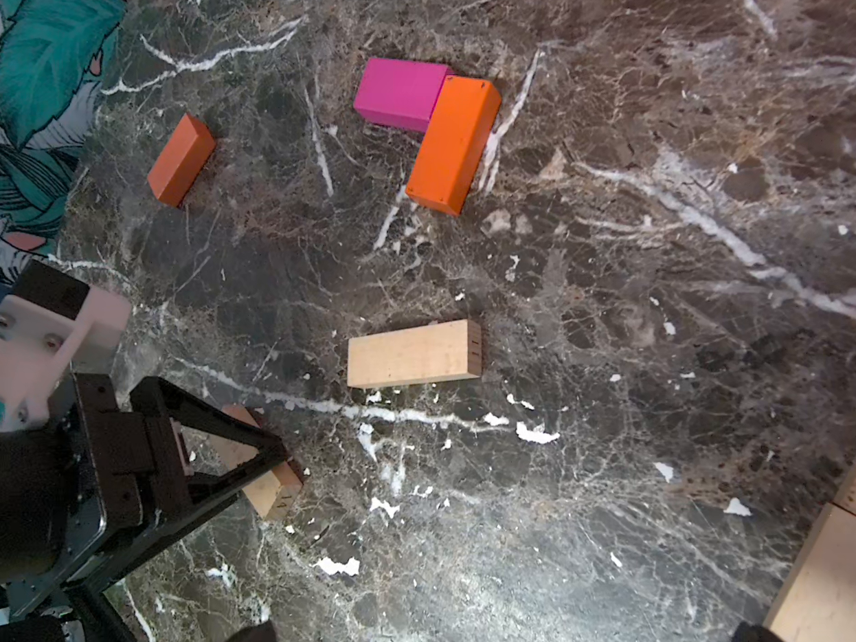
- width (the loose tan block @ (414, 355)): 27 mm.
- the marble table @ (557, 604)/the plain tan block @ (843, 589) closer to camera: The plain tan block.
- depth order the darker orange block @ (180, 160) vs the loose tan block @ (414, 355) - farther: The darker orange block.
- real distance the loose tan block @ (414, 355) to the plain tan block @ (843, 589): 189 mm.
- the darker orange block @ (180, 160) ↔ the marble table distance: 394 mm.
